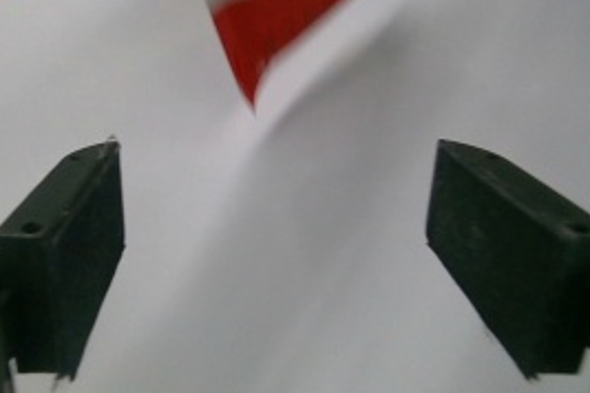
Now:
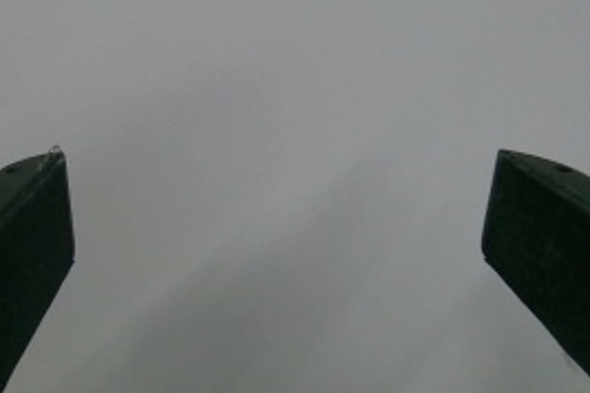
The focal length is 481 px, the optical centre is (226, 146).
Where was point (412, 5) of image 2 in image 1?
[267, 210]
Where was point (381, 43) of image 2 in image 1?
[246, 255]
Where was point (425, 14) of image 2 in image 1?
[279, 218]
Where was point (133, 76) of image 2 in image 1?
hidden
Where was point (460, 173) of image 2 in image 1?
[315, 380]
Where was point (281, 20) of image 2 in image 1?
[164, 244]
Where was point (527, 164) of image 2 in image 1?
on the gripper
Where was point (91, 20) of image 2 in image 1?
hidden
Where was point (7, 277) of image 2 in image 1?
on the gripper
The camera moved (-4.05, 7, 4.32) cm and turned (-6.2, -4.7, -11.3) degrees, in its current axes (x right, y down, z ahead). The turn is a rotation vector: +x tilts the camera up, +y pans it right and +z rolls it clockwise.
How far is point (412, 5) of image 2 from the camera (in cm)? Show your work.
Same point in image 1: (267, 210)
Lens distortion: small
Corrected for the turn = (267, 210) rotated by (6.2, 4.7, 11.3) degrees = (298, 169)
Shift in y = 169 - 5 = 164 px
Pixels from centre = 169 - 146 = 23 px
Depth = (focal length * move down - pixels from centre * move ahead) / shift = (481 * 7 - 23 * 4.32) / 164 = (3367 - 99.36) / 164 = 3267.64 / 164 = 19.9 cm
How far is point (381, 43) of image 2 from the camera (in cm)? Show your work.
Same point in image 1: (246, 255)
Lens distortion: small
Corrected for the turn = (246, 255) rotated by (6.2, 4.7, 11.3) degrees = (268, 208)
Shift in y = 208 - 43 = 165 px
Pixels from centre = 208 - 146 = 62 px
Depth = (focal length * move down - pixels from centre * move ahead) / shift = (481 * 7 - 62 * 4.32) / 165 = (3367 - 267.84) / 165 = 3099.16 / 165 = 18.8 cm
